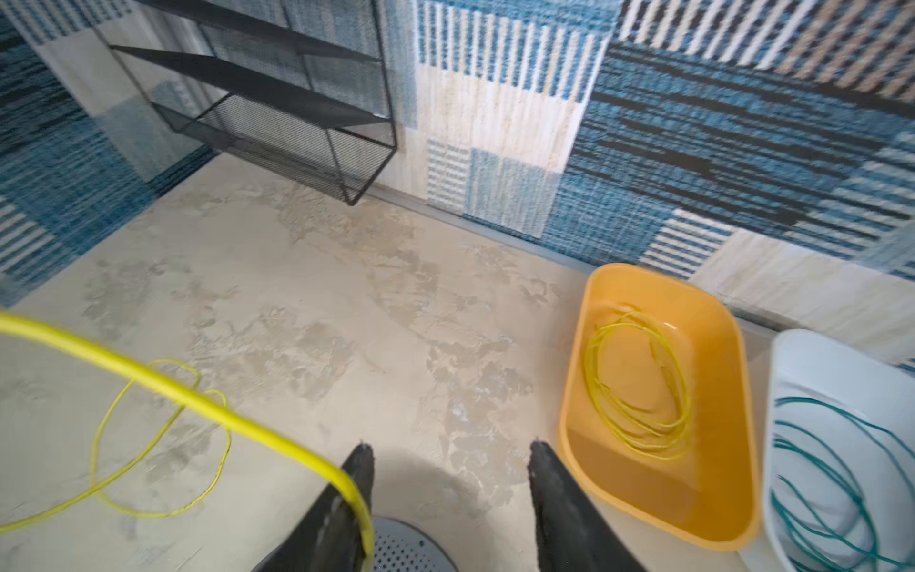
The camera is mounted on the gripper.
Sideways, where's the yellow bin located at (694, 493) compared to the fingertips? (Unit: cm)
right: 23.6 centimeters
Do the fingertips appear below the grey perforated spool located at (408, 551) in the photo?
no
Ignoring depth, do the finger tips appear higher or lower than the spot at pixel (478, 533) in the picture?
higher
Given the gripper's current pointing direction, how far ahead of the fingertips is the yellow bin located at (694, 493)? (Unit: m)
around 0.127 meters
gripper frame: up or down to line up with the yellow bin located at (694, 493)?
down
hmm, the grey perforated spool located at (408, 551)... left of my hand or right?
left
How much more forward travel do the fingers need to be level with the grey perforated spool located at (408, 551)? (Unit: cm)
around 6.6 centimeters
